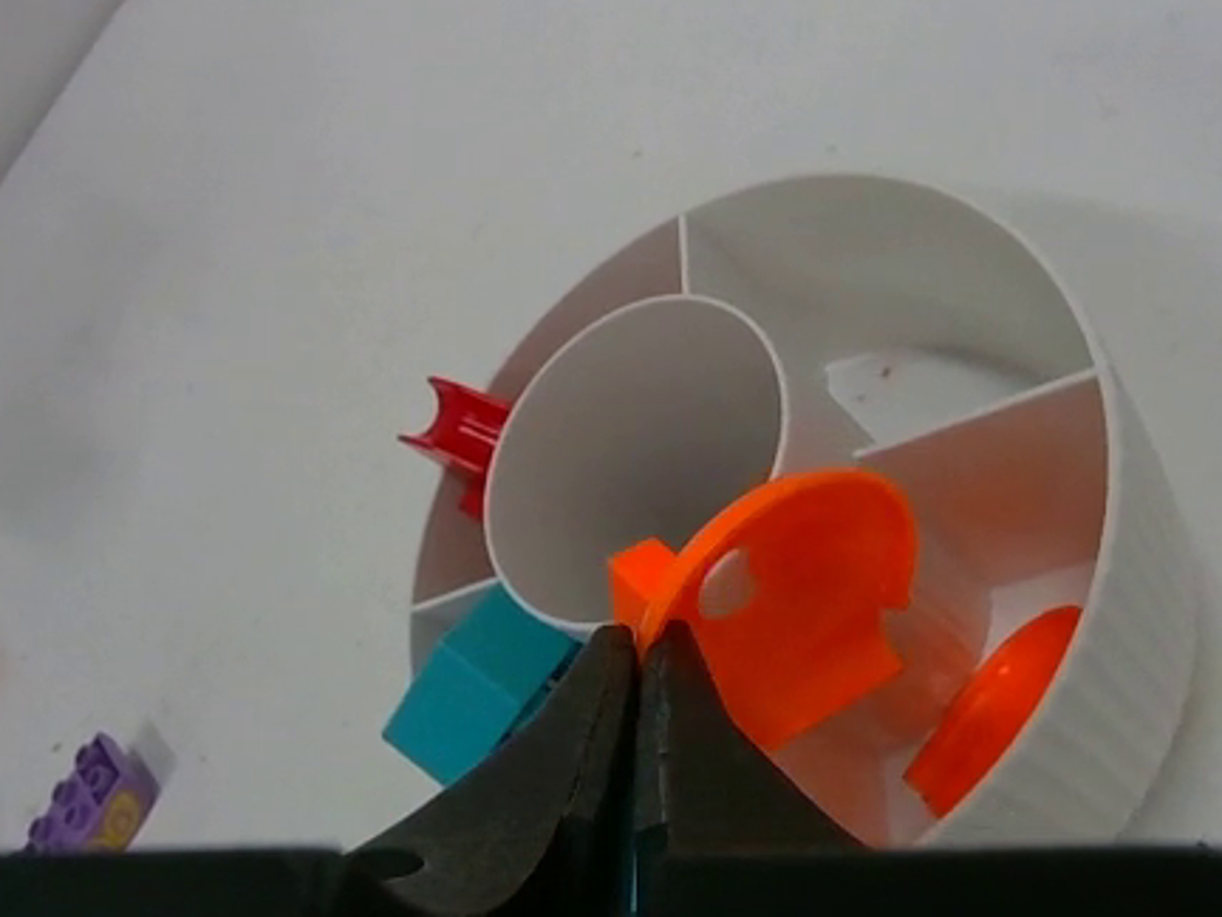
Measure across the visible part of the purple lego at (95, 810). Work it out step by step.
Real size ≈ 3.4 cm
Endpoints: (58, 787), (134, 836)
Size in the image = √((134 − 58)² + (836 − 787)²) = 90 px
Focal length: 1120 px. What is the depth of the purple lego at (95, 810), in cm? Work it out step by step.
Distance from the camera = focal length × real size / size in the image = 1120 × 3.4 / 90 = 42.3 cm
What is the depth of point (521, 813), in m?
0.084
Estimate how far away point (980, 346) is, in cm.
26.4
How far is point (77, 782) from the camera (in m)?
0.422
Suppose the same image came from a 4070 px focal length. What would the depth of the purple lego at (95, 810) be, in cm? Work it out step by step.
Distance from the camera = focal length × real size / size in the image = 4070 × 3.4 / 90 = 153.8 cm
